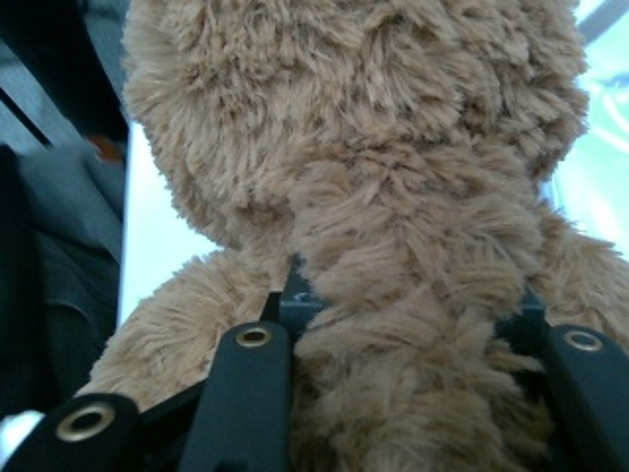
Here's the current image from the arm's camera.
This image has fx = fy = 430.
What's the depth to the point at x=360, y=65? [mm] 82
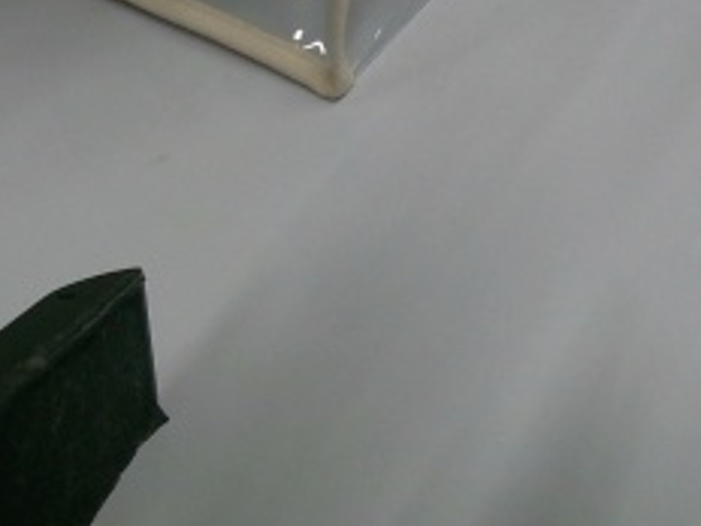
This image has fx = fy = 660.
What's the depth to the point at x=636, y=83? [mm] 218
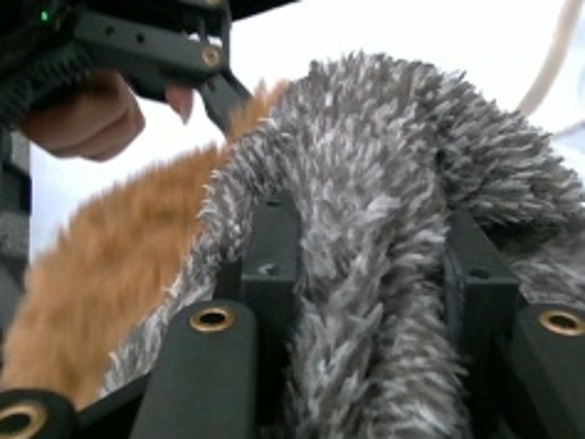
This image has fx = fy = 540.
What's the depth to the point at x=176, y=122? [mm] 434
